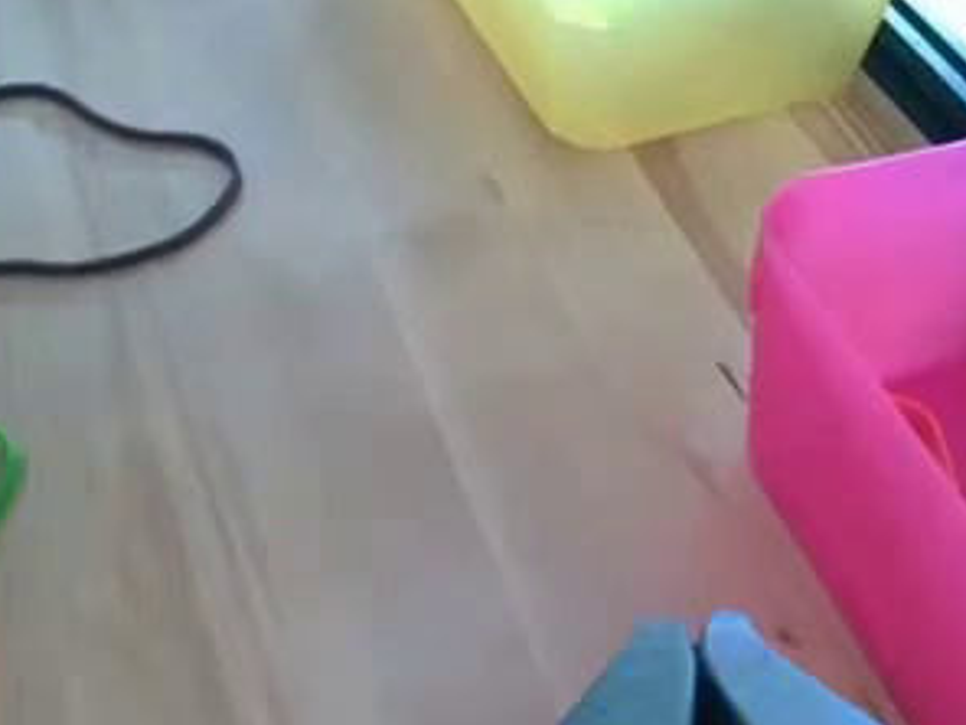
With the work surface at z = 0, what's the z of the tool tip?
The tips are 10.6 cm up.
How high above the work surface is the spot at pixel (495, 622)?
It's 0.0 cm up.
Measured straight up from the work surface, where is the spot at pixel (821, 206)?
Its height is 6.2 cm.
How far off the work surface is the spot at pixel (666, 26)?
It's 4.3 cm up.
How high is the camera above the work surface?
It's 20.5 cm up.
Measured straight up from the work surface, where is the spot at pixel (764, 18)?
Its height is 3.9 cm.
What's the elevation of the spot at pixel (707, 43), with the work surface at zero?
Its height is 3.4 cm.
